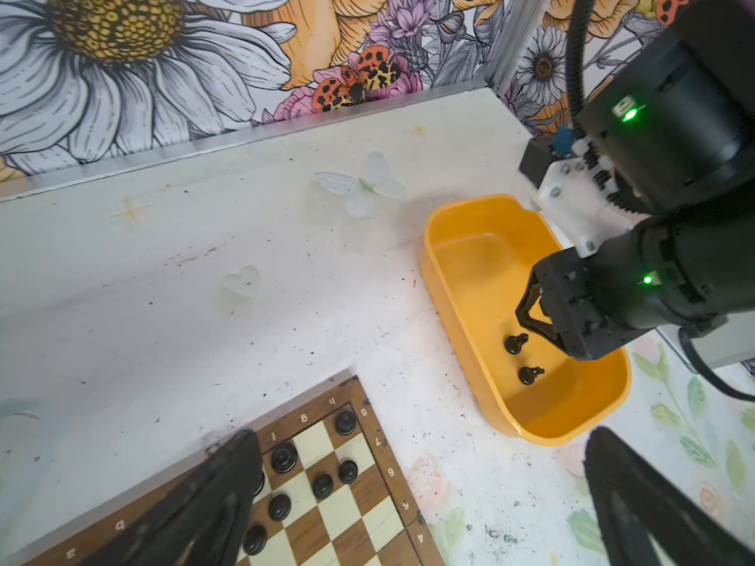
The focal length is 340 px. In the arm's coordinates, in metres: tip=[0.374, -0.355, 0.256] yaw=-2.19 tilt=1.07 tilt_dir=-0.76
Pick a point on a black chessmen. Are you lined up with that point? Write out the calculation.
Black chessmen: pixel (349, 467)
Going straight down, the gripper lands at: (354, 482)
Error right in the image: about -0.006 m
Error up in the image: about 0.010 m
Image right, in the arm's axes = (cos(yaw), sin(yaw)) = (cos(-2.19), sin(-2.19)) = (-0.580, -0.814)
Image up, in the arm's axes = (-sin(yaw), cos(yaw)) = (0.814, -0.580)
Move = error right * image right + error up * image up = -0.006 * (-0.580, -0.814) + 0.010 * (0.814, -0.580) = (0.012, -0.001) m
Goal = tip + move = (0.374, -0.355) + (0.012, -0.001) = (0.386, -0.356) m
Length of the move = sqrt(0.012^2 + (-0.001)^2) = 0.012 m
Lined up (within 0.02 m)? 0.012 < 0.02, so yes
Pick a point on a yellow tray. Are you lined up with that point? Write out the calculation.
Yellow tray: pixel (488, 240)
Going straight down, the gripper lands at: (354, 482)
Error right in the image: about 0.151 m
Error up in the image: about 0.261 m
Image right, in the arm's axes = (cos(yaw), sin(yaw)) = (cos(-2.19), sin(-2.19)) = (-0.580, -0.814)
Image up, in the arm's axes = (-sin(yaw), cos(yaw)) = (0.814, -0.580)
Move = error right * image right + error up * image up = 0.151 * (-0.580, -0.814) + 0.261 * (0.814, -0.580) = (0.125, -0.274) m
Goal = tip + move = (0.374, -0.355) + (0.125, -0.274) = (0.499, -0.629) m
Length of the move = sqrt(0.125^2 + (-0.274)^2) = 0.301 m
Lined up (within 0.02 m)? 0.301 >= 0.02, so no
